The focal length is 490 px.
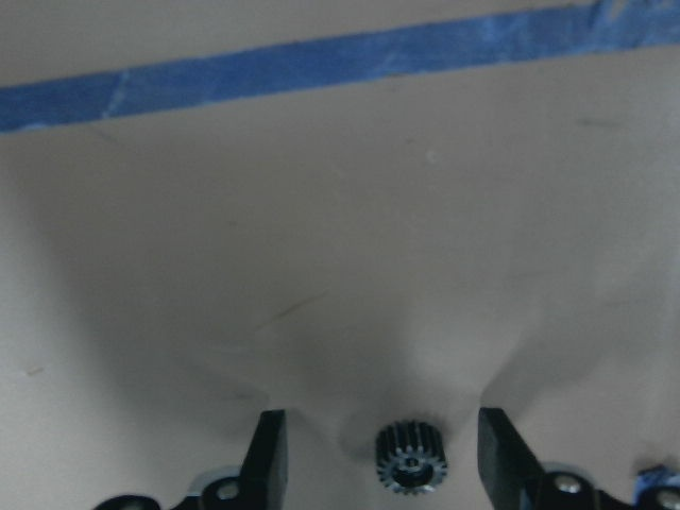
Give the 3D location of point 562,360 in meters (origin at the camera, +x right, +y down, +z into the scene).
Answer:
(0.065, 0.031, 0.145)

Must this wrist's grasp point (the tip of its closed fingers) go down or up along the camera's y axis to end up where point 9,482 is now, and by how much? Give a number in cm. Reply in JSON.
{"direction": "down", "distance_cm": 2.1}

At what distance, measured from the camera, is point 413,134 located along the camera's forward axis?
0.116 metres

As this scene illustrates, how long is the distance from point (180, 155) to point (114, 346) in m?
0.063

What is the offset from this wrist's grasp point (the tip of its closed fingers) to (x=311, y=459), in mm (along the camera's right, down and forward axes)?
(-23, 10, 4)

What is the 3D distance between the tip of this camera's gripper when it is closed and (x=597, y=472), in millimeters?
75

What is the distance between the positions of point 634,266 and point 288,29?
0.106 metres

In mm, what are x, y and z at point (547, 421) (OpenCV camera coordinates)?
(65, 52, 156)

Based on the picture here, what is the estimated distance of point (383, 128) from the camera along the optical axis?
115 millimetres

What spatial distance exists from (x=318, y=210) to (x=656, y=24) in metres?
0.085

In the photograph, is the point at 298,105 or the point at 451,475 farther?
the point at 451,475

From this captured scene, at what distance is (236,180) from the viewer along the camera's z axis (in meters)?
0.121

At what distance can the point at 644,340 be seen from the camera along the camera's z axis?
0.464 feet

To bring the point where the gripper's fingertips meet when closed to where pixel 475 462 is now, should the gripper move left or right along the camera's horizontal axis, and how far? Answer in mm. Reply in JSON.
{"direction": "right", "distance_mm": 32}

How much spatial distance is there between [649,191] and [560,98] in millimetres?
35

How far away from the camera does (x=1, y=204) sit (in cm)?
12.4

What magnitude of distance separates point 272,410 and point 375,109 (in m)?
0.096

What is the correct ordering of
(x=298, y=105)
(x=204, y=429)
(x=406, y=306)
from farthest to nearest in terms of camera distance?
(x=204, y=429) → (x=406, y=306) → (x=298, y=105)

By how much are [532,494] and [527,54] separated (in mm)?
99

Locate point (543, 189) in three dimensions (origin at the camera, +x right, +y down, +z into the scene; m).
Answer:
(0.049, -0.017, 0.122)

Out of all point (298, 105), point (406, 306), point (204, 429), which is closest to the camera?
point (298, 105)

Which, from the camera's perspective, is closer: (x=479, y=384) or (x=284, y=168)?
(x=284, y=168)

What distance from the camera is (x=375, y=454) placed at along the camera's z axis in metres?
0.162

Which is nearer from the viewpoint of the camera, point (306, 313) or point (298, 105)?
point (298, 105)

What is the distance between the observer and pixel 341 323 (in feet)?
0.458

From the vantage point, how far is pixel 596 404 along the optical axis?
0.152 metres

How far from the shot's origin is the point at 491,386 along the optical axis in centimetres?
14.9
